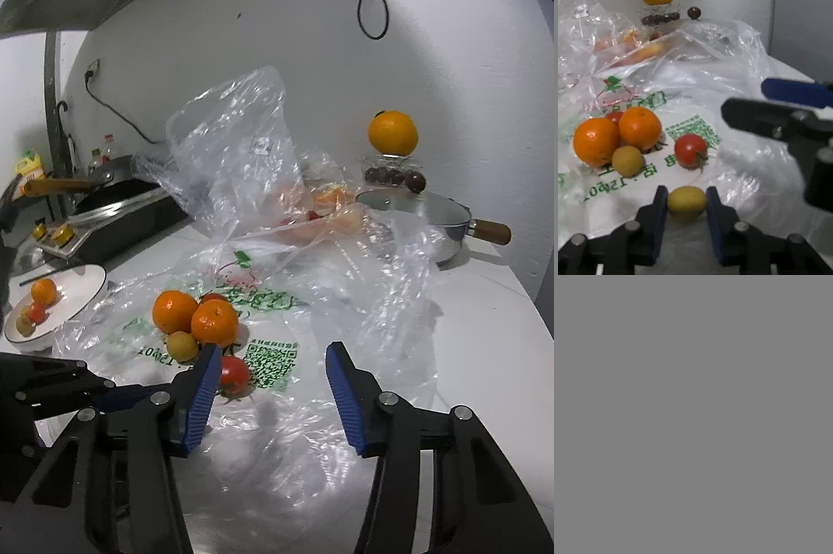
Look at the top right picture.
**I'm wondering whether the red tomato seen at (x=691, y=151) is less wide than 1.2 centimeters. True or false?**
False

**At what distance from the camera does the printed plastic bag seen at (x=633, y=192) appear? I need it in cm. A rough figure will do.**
14 centimeters

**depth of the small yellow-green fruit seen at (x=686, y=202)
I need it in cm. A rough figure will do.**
11 centimeters

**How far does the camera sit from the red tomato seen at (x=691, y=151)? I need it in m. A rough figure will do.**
0.14 meters

